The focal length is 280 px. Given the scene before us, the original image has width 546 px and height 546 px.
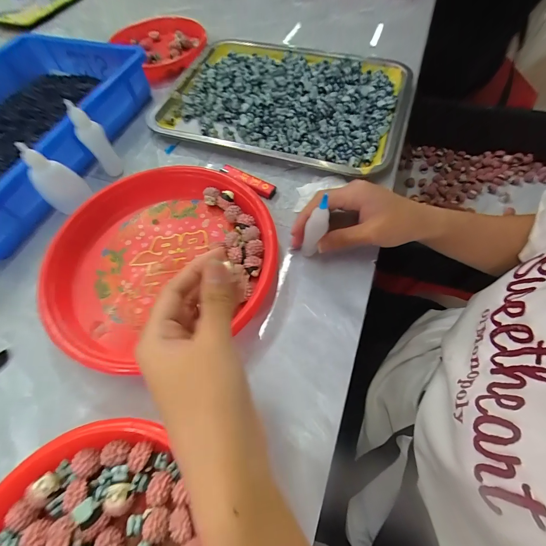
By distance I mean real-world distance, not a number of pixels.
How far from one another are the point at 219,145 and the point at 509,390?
0.393 metres

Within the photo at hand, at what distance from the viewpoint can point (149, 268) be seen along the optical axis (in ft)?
1.009

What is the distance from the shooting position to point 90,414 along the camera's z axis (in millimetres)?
246

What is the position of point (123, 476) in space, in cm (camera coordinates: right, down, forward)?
(-11.0, 15.0, 20.6)

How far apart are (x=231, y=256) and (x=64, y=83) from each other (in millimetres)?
447

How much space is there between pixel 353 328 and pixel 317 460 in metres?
0.114

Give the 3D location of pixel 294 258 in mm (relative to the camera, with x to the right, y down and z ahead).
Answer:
(23, -16, 303)

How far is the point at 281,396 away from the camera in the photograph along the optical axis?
0.241 m

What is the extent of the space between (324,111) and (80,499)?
484 mm

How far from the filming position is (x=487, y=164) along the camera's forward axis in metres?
0.670

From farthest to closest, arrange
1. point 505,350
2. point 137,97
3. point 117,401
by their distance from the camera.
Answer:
point 137,97
point 117,401
point 505,350

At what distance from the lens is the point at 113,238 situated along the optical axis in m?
0.327

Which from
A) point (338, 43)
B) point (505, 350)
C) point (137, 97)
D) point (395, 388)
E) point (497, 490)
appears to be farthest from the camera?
point (338, 43)

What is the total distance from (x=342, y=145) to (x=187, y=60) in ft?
1.118

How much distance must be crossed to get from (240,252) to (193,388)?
0.175 m

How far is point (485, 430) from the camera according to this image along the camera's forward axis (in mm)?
183

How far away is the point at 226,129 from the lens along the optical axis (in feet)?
1.305

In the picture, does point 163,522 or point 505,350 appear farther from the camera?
point 505,350

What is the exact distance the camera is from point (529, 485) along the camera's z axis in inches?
5.85

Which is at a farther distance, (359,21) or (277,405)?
(359,21)

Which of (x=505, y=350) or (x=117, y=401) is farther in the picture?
(x=117, y=401)

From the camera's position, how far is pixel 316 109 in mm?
400

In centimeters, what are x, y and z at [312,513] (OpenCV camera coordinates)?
(2.9, 17.5, 20.4)
